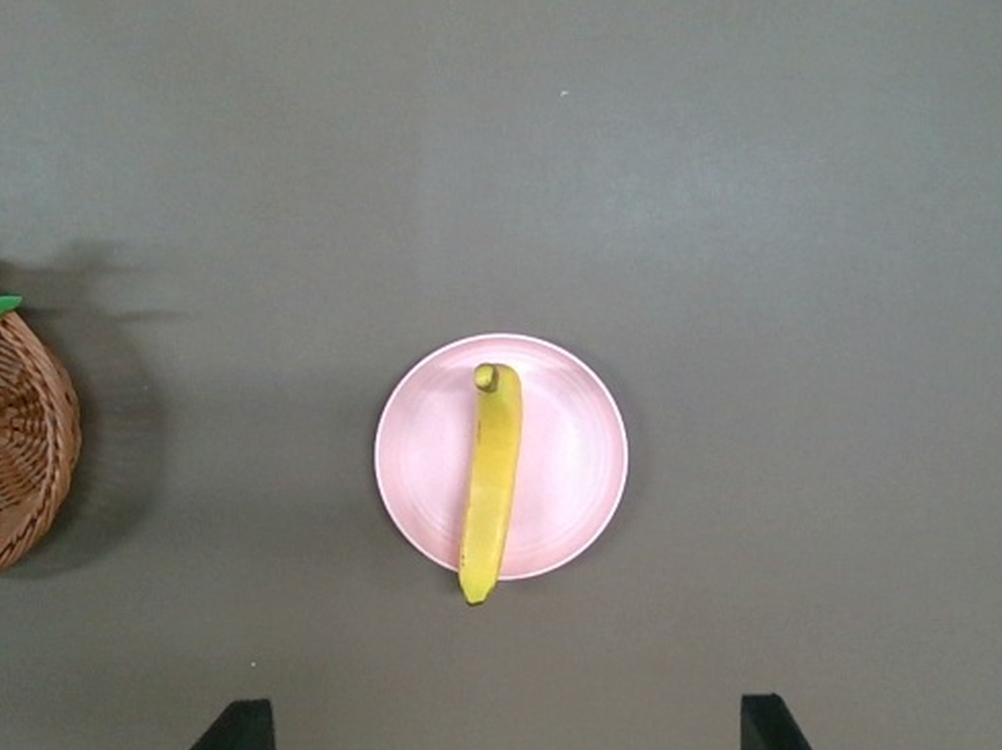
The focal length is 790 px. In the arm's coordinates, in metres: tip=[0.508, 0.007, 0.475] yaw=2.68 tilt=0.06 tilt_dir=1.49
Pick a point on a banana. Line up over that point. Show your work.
Banana: at (499, 405)
Going straight down, the gripper lands at: (529, 400)
Error right in the picture ~ -0.021 m
Error up in the picture ~ 0.002 m
Picture right, in the arm's axes = (cos(yaw), sin(yaw)) = (cos(2.68), sin(2.68)) = (-0.895, 0.445)
Picture up, in the arm's axes = (-sin(yaw), cos(yaw)) = (-0.445, -0.895)
Move = error right * picture right + error up * picture up = -0.021 * (-0.895, 0.445) + 0.002 * (-0.445, -0.895) = (0.018, -0.011) m
Goal = tip + move = (0.508, 0.007) + (0.018, -0.011) = (0.526, -0.004) m
Distance to move = sqrt(0.018**2 + (-0.011)**2) = 0.021 m
Lined up before moving (within 0.02 m)? 0.021 >= 0.02, so no
